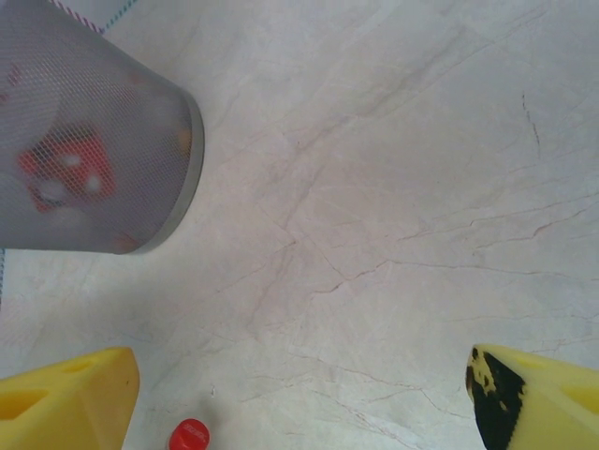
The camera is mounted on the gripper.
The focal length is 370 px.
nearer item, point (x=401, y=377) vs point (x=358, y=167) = Point (x=401, y=377).
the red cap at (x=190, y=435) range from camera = 30.4 cm.
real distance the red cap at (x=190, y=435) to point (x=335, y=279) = 17.9 cm.
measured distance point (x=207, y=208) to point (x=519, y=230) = 27.6 cm.
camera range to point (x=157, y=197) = 36.3 cm.
